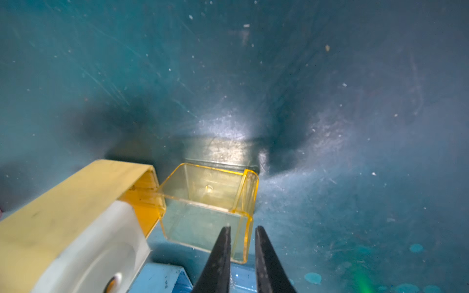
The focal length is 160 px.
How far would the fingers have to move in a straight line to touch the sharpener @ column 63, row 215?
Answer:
0.102 metres.
